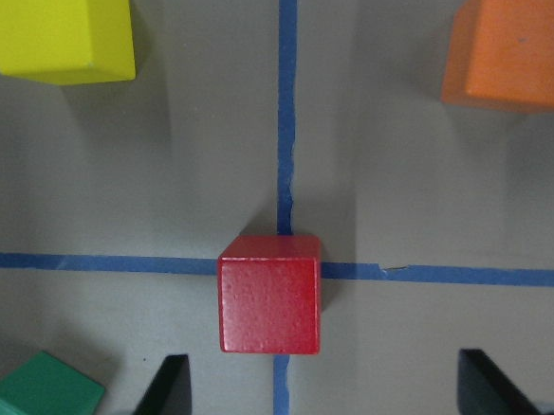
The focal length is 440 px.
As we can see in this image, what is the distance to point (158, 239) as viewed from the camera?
0.265 meters

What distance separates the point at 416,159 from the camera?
239 mm

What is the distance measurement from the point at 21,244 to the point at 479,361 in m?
0.265

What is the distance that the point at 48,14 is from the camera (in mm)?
201

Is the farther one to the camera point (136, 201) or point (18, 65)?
point (136, 201)

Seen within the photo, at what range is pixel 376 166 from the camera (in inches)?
9.53

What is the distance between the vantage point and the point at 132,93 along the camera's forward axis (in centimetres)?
25.2

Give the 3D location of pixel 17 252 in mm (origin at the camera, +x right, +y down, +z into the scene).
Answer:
(-162, 28, 279)

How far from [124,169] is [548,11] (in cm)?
22.7

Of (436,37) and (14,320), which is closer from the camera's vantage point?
(436,37)

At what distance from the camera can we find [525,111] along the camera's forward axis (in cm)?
21.5

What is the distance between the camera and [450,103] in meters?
0.231

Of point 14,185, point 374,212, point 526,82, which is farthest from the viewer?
point 14,185

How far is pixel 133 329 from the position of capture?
0.277 m

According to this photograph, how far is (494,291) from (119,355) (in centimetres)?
23.0

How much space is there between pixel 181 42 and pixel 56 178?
11.1 cm

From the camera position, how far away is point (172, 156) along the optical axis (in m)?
0.256

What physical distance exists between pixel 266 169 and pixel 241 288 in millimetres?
72

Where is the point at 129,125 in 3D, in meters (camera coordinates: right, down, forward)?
(-0.085, -0.047, 0.256)

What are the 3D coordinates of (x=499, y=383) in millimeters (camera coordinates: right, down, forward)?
(61, 48, 119)

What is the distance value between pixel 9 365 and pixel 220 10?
26.1 centimetres

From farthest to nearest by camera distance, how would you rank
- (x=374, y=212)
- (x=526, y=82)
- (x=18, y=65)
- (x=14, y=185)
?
(x=14, y=185) > (x=374, y=212) > (x=18, y=65) > (x=526, y=82)

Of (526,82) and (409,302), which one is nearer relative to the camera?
(526,82)
